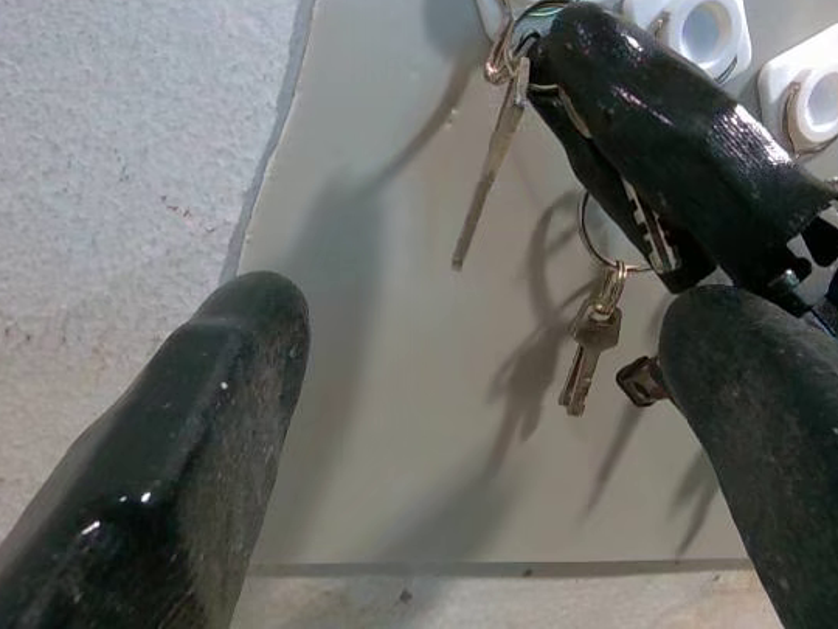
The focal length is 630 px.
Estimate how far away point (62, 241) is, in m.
0.15
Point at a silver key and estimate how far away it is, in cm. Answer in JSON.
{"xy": [596, 326], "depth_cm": 21.8}
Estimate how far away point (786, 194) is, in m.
0.12
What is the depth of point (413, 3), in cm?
16.3
